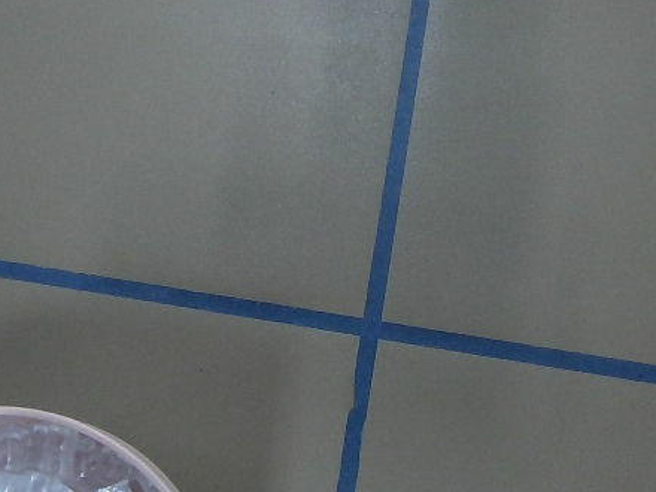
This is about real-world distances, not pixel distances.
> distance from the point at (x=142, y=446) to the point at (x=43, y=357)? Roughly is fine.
~0.08 m.
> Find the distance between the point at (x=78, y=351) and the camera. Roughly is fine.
~0.38 m.
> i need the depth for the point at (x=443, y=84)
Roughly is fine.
~0.41 m.
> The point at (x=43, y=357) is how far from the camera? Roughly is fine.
~0.38 m.
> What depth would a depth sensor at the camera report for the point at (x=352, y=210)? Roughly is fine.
~0.40 m.
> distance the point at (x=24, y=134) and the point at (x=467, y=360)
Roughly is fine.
~0.29 m.
